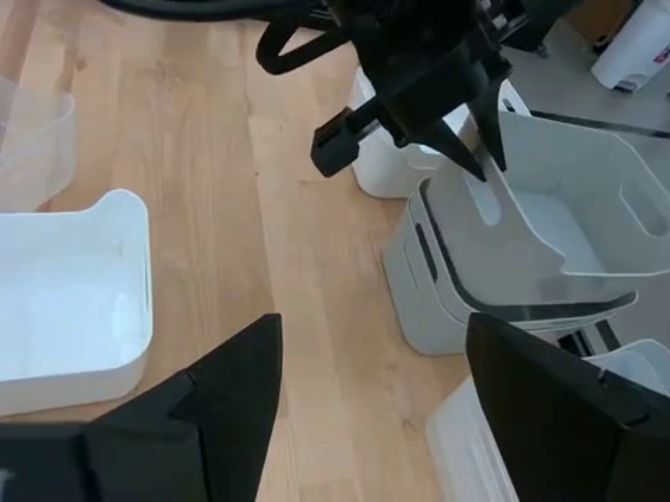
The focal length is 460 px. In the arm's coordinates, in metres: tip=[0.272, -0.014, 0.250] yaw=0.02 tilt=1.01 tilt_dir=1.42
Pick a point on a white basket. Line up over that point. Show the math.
White basket: at (17, 308)
Where the gripper would land: (245, 495)
Gap right in the image: about -0.183 m
Gap up in the image: about 0.115 m
Image right, in the arm's axes = (cos(yaw), sin(yaw)) = (cos(0.02), sin(0.02)) = (1.000, 0.020)
Image up, in the arm's axes = (-sin(yaw), cos(yaw)) = (-0.020, 1.000)
Move = gap right * image right + gap up * image up = -0.183 * (1.000, 0.020) + 0.115 * (-0.020, 1.000) = (-0.185, 0.111) m
New position = tip + move = (0.272, -0.014) + (-0.185, 0.111) = (0.087, 0.097) m
Length of the move = sqrt((-0.185)^2 + 0.111^2) = 0.216 m
Already lined up (within 0.02 m)? 0.216 >= 0.02, so no
